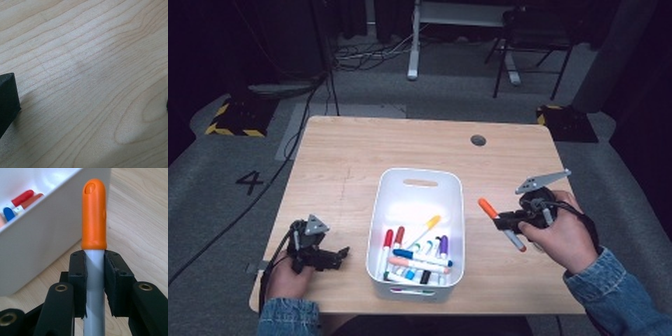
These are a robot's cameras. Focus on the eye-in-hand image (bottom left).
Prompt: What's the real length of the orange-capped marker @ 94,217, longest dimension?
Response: 0.043 m

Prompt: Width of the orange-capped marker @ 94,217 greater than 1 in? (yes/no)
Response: No

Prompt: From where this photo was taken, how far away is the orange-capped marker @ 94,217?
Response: 0.092 m

